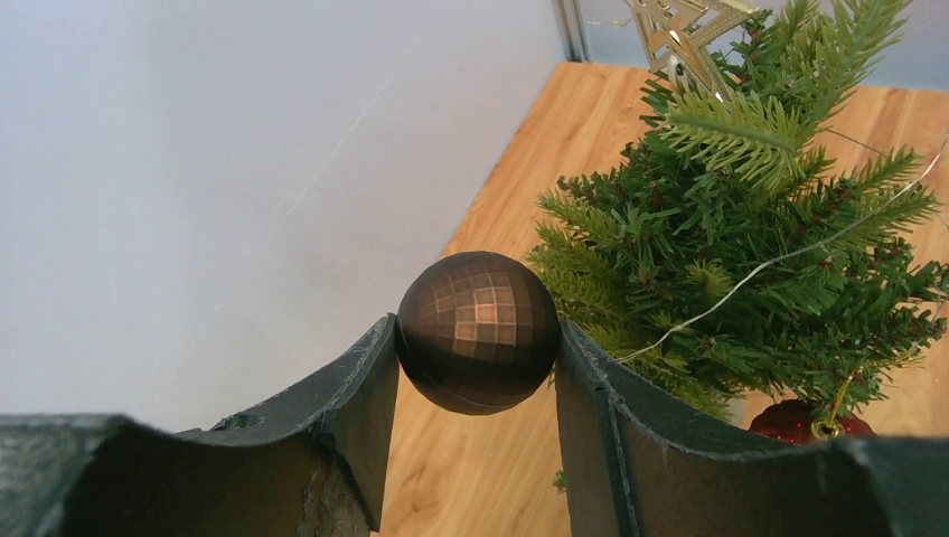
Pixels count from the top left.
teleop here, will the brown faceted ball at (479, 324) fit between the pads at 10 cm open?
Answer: Yes
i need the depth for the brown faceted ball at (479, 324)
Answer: About 126 mm
